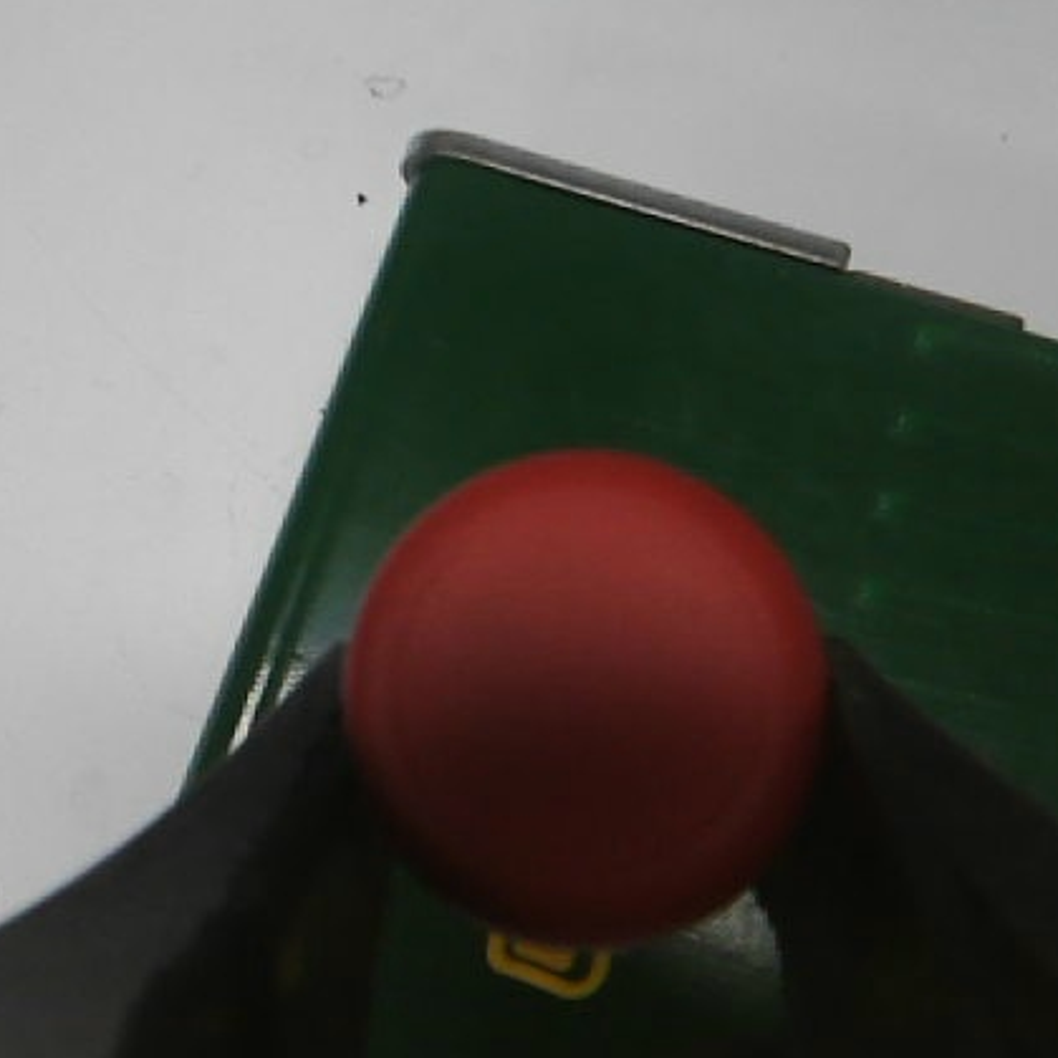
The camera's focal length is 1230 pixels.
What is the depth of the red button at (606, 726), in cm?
10.5
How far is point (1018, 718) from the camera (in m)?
0.200
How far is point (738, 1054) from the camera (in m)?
0.182
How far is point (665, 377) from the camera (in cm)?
21.1
